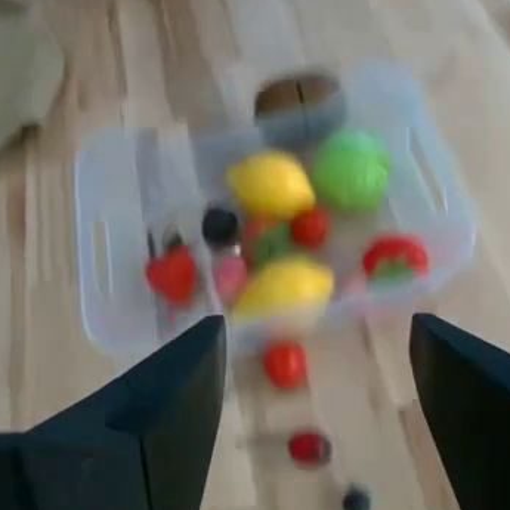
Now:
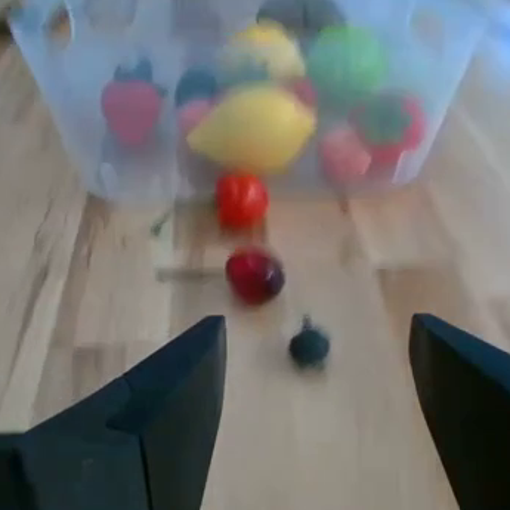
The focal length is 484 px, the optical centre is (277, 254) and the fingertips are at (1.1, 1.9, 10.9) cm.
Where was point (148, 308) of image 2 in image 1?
[237, 479]
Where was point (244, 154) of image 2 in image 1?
[281, 329]
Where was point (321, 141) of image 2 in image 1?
[339, 289]
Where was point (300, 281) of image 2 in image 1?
[342, 435]
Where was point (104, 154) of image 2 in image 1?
[159, 327]
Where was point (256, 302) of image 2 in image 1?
[314, 464]
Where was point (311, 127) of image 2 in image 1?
[329, 287]
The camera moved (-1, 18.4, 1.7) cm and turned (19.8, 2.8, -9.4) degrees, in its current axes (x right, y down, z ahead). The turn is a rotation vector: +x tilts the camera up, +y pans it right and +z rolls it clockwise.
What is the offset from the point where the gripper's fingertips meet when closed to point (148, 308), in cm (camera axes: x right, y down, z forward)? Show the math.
Same point in image 1: (237, 479)
Lens distortion: small
With the camera's turn undone = (237, 479) rotated by (-19.8, -2.8, 9.4) degrees = (136, 720)
Parallax in y = 720 − 308 = 412 px
Pixels from centre = 720 − 254 = 466 px
Depth = (focal length × move down − pixels from centre × move ahead) / parallax = (484 × 18.4 − 466 × 1.7) / 412 = (8905.6 − 792.2) / 412 = 8113.4 / 412 = 19.7 cm
Right of the camera = (x − centre x) × depth / focal length = (148 − 277) × 19.7 / 484 = -5.3 cm
Down from the camera = (y − centre y) × depth / focal length = (308 − 254) × 19.7 / 484 = 2.2 cm
From the fingertips = (right, down, depth) − fingertips = (-5.3, 2.2, 19.7) − (1.1, 1.9, 10.9) = (-6.4, 0.3, 8.8) cm
Between the fingers? no
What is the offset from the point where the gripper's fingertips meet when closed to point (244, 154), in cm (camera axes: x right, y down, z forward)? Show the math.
Same point in image 1: (281, 329)
Lens distortion: small
With the camera's turn undone = (281, 329) rotated by (-19.8, -2.8, 9.4) degrees = (227, 515)
Parallax in y = 515 − 154 = 361 px
Pixels from centre = 515 − 254 = 261 px
Depth = (focal length × move down − pixels from centre × move ahead) / parallax = (484 × 18.4 − 261 × 1.7) / 361 = (8905.6 − 443.7) / 361 = 8461.9 / 361 = 23.4 cm
Right of the camera = (x − centre x) × depth / focal length = (244 − 277) × 23.4 / 484 = -1.6 cm
Down from the camera = (y − centre y) × depth / focal length = (154 − 254) × 23.4 / 484 = -4.8 cm
From the fingertips = (right, down, depth) − fingertips = (-1.6, -4.8, 23.4) − (1.1, 1.9, 10.9) = (-2.7, -6.7, 12.5) cm
Between the fingers? no
